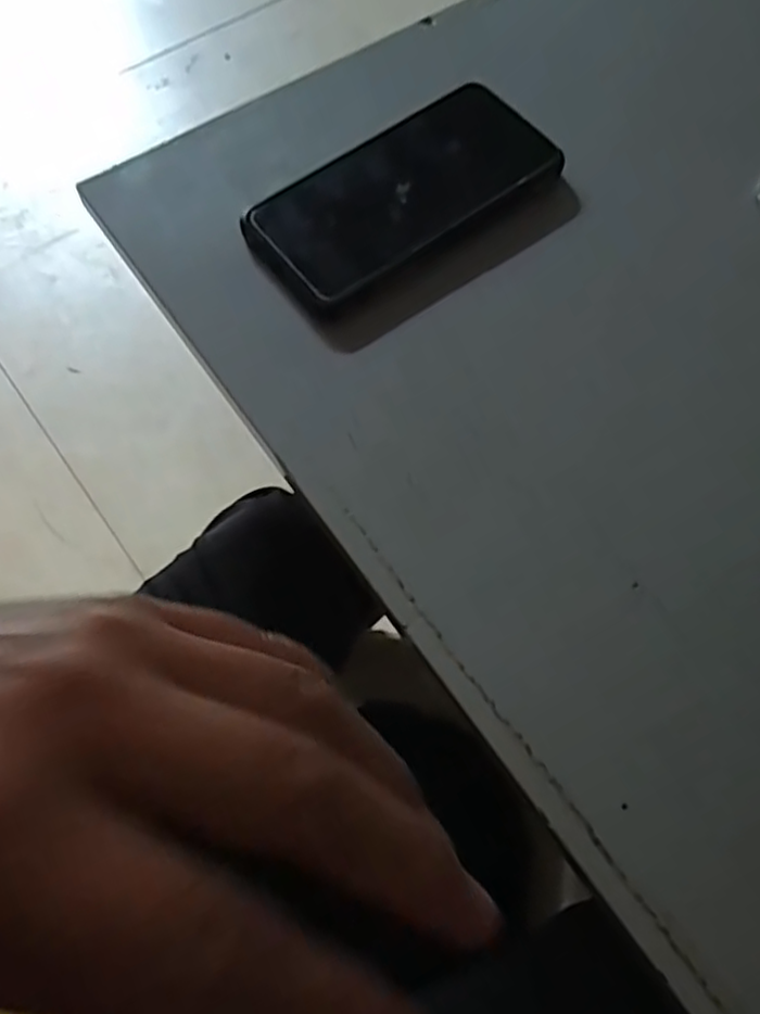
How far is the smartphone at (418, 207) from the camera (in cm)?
40.1
